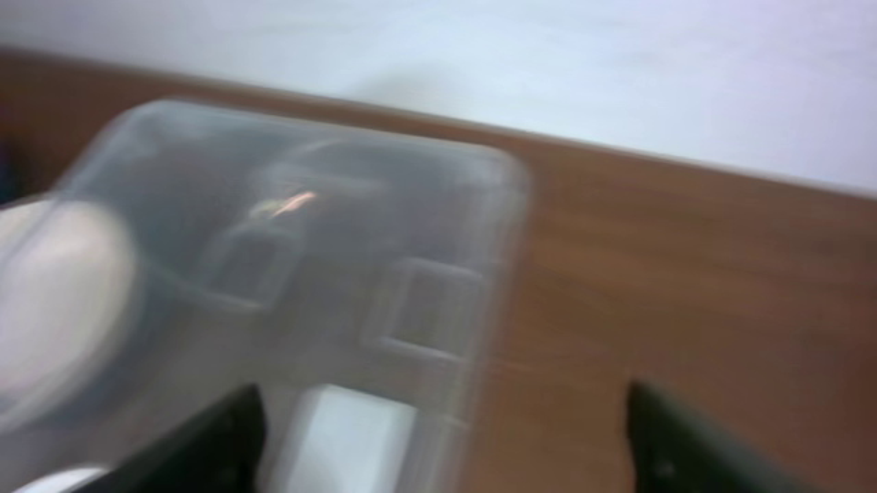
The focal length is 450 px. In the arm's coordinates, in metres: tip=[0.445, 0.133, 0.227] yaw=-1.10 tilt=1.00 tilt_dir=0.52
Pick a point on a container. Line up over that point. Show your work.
Container: at (321, 233)
Where the gripper would land: (460, 489)
Offset right in the picture ~ -0.125 m
Offset up in the picture ~ 0.207 m
Picture right, in the arm's axes = (cos(yaw), sin(yaw)) = (cos(-1.10), sin(-1.10)) = (0.454, -0.891)
Picture up, in the arm's axes = (-sin(yaw), cos(yaw)) = (0.891, 0.454)
Move = offset right * picture right + offset up * picture up = -0.125 * (0.454, -0.891) + 0.207 * (0.891, 0.454) = (0.128, 0.205) m
Target = tip + move = (0.445, 0.133) + (0.128, 0.205) = (0.573, 0.338) m
Length of the move = sqrt(0.128**2 + 0.205**2) = 0.242 m
Lined up to begin with (within 0.02 m)? 0.242 >= 0.02, so no
